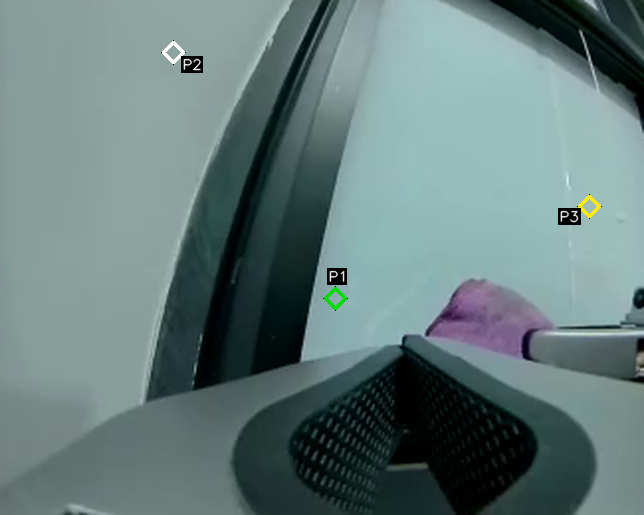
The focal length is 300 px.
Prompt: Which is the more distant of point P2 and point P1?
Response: point P1

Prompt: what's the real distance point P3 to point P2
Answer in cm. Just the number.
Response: 62.5

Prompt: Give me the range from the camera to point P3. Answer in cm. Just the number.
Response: 38.4

